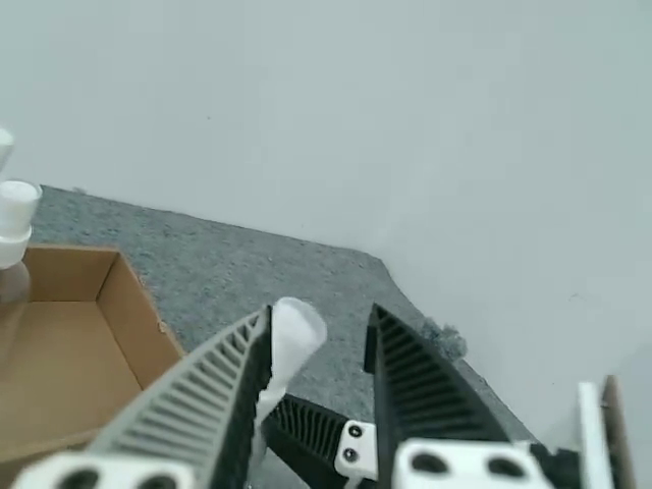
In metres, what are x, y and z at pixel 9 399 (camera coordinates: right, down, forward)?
(-0.187, 0.091, 0.273)

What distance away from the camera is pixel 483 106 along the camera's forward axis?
28.77 inches

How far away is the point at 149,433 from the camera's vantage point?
0.081 meters

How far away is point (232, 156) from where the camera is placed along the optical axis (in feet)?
1.922

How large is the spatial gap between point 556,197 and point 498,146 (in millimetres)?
120

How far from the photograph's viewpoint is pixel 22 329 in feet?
1.042

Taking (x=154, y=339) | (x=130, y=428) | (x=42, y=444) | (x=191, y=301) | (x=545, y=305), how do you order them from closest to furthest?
1. (x=130, y=428)
2. (x=42, y=444)
3. (x=154, y=339)
4. (x=191, y=301)
5. (x=545, y=305)

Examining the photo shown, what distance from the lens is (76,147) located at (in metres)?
0.472

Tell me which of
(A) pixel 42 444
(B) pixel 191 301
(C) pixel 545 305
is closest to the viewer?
(A) pixel 42 444

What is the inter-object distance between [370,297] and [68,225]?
0.432 m

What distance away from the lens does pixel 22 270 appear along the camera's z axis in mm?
233

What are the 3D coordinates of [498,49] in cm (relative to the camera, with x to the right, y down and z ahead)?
(27.4, -31.1, 72.3)

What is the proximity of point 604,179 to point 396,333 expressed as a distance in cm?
61.8

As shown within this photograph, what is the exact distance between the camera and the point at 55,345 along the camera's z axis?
323 mm

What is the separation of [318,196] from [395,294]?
0.736ft

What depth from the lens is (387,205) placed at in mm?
842

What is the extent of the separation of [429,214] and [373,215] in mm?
102

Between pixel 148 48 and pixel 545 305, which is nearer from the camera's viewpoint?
pixel 148 48

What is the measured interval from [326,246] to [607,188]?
42.5cm

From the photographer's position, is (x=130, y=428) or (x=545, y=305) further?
(x=545, y=305)

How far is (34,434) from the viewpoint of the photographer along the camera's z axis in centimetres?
26.5

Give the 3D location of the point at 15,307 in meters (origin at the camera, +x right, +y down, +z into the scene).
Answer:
(-0.158, 0.030, 0.236)

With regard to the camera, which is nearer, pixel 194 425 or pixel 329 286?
pixel 194 425
